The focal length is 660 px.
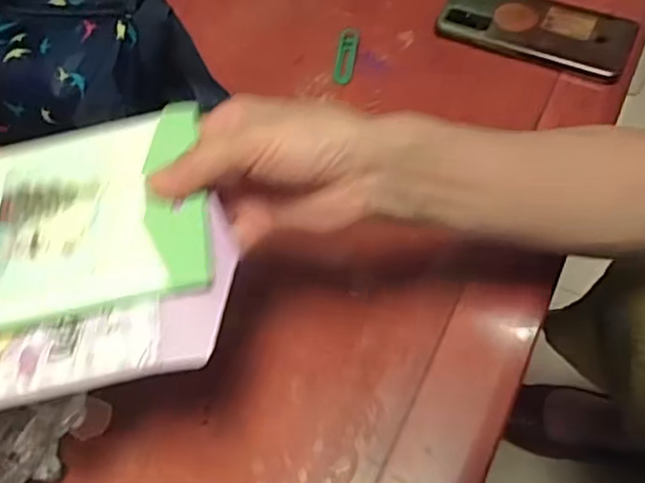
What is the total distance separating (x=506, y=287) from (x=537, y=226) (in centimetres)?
8.4

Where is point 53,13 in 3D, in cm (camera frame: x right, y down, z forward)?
(-20.6, -17.5, 50.0)

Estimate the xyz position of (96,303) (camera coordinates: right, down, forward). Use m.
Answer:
(-0.102, 0.028, 0.298)

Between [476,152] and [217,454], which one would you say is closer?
[476,152]

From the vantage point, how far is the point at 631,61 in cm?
54.7

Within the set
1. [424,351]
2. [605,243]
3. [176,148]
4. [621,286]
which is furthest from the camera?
[621,286]

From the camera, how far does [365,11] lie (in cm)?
61.4

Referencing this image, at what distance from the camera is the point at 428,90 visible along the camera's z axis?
1.814ft

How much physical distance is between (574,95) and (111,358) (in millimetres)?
435

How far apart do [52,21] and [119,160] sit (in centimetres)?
24.0

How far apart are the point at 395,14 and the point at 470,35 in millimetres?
78

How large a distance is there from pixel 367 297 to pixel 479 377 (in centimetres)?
9.1

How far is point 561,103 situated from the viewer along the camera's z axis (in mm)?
551

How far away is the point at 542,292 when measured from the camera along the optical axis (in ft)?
1.435

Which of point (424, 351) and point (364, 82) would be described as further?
point (364, 82)

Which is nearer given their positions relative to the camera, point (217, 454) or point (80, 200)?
point (80, 200)

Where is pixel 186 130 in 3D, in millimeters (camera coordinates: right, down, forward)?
(-70, -57, 337)

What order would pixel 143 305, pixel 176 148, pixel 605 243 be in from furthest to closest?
1. pixel 605 243
2. pixel 176 148
3. pixel 143 305

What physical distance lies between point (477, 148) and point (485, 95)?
234 millimetres

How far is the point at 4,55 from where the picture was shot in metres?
0.491

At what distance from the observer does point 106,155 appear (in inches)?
13.10

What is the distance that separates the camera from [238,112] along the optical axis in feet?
1.053

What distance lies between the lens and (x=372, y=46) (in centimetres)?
59.1
